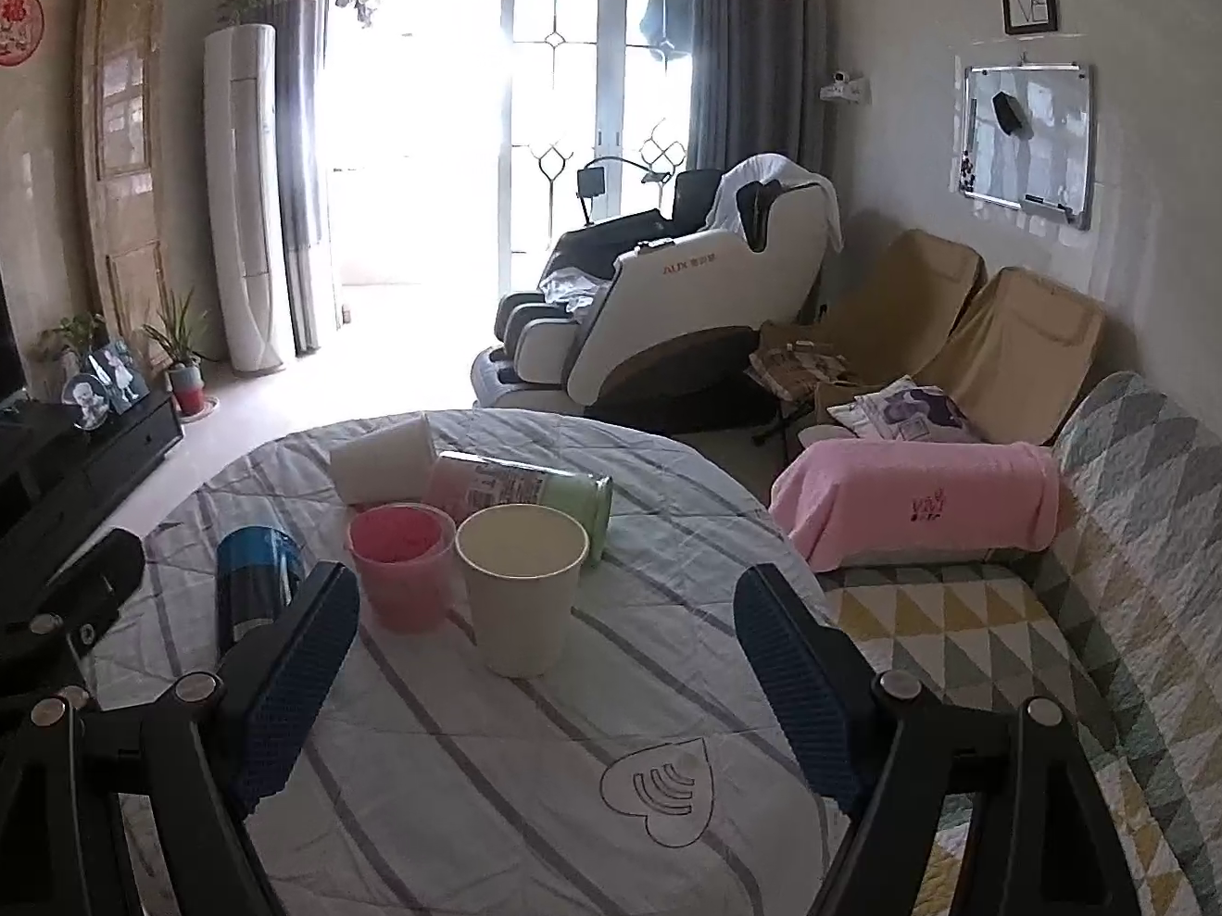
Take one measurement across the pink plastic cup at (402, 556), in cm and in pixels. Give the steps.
Physical size ≈ 8.4 cm
Opposite edges: (399, 504), (407, 633)
Size in pixels = sqrt((407 - 399)^2 + (633 - 504)^2) = 129 px
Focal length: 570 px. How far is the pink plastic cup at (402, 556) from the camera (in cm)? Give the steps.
Depth = focal length * physical size / size in pixels = 570 * 8.4 / 129 = 37.1 cm
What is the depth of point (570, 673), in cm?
32.1
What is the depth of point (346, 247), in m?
3.189
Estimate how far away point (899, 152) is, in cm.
172.2
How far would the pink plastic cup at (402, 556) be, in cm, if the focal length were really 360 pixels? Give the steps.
Depth = focal length * physical size / size in pixels = 360 * 8.4 / 129 = 23.4 cm
